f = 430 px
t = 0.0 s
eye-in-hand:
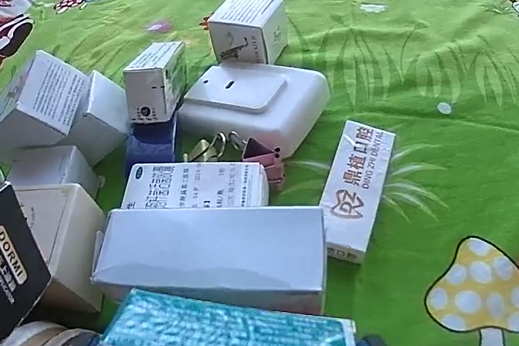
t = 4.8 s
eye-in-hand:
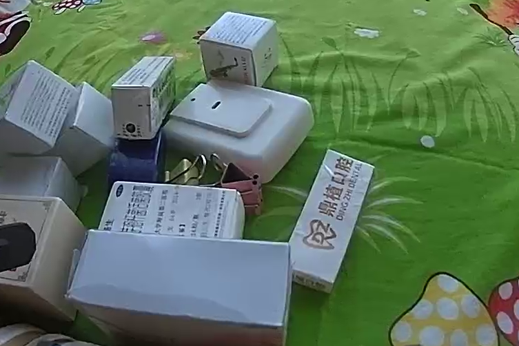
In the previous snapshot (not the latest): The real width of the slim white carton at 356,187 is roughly 29 mm.
